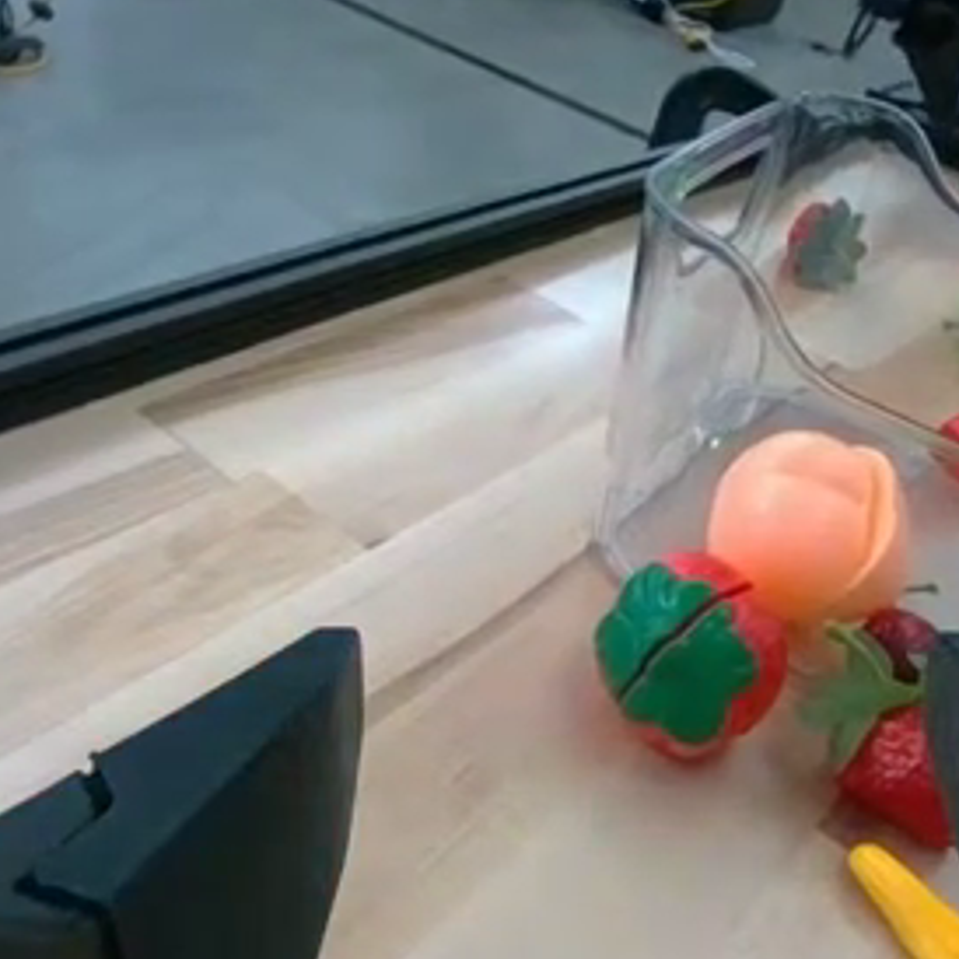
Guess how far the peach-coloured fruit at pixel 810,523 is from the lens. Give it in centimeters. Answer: 27.5 cm from the camera.
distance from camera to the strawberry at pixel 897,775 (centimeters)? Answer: The camera is 27.4 cm from the strawberry at pixel 897,775.
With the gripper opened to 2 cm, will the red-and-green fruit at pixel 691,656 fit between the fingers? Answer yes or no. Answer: No.
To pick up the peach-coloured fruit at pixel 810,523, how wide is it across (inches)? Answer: About 2.0 in, judging by the image.
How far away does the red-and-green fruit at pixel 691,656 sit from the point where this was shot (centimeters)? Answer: Its depth is about 26.3 cm.
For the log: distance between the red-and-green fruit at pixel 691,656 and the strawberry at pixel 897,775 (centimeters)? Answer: Around 6.1 cm.
